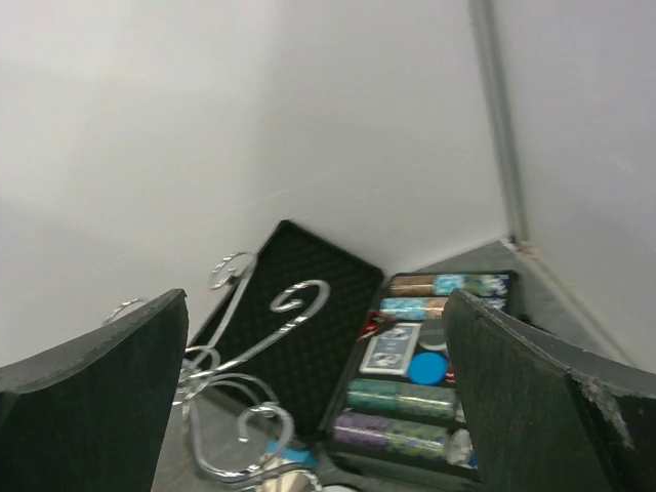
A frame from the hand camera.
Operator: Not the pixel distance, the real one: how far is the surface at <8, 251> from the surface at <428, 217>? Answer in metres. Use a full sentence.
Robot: A straight line from the surface at <8, 251> to the surface at <428, 217> would be 0.757 m long.
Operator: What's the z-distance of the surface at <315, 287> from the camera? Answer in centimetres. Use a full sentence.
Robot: The estimated depth of the surface at <315, 287> from the camera is 72.5 cm.
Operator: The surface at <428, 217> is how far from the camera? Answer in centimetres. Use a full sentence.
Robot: The surface at <428, 217> has a depth from the camera of 81.9 cm.
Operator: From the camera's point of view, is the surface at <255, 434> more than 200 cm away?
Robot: Nope
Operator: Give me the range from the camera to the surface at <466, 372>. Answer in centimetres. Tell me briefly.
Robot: The depth of the surface at <466, 372> is 12.5 cm.
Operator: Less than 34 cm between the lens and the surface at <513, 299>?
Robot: Nope
